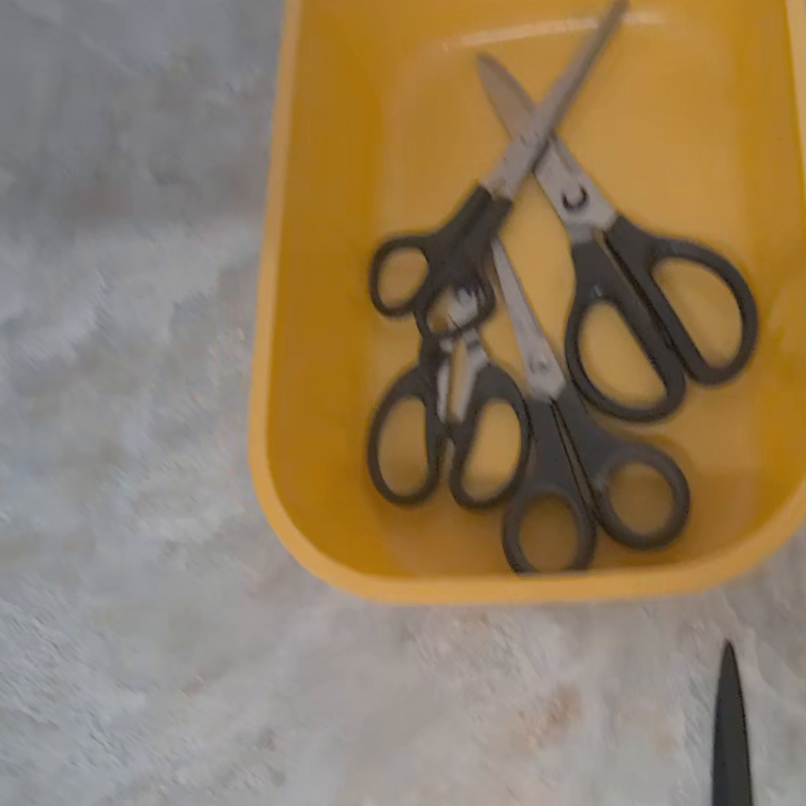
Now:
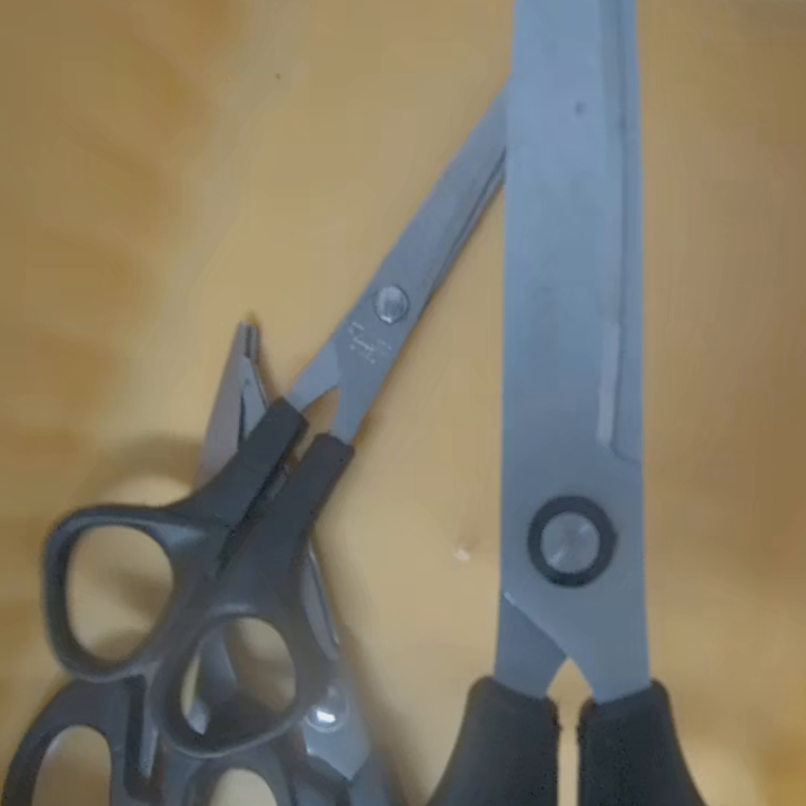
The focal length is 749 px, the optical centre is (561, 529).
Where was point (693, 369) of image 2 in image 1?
[673, 157]
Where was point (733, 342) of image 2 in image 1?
[689, 142]
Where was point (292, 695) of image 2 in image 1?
[499, 347]
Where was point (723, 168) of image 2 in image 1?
[666, 76]
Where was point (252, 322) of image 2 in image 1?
[457, 196]
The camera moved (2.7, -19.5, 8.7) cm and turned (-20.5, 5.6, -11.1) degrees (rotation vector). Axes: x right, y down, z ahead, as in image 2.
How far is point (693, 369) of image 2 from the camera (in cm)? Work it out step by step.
Match in image 1: (673, 157)
Lens distortion: small, but non-square pixels can throw off triangulation
Estimated depth ≈ 14.8 cm
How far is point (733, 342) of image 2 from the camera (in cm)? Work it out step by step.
Match in image 1: (689, 142)
Lens distortion: small, but non-square pixels can throw off triangulation
Estimated depth ≈ 14.7 cm
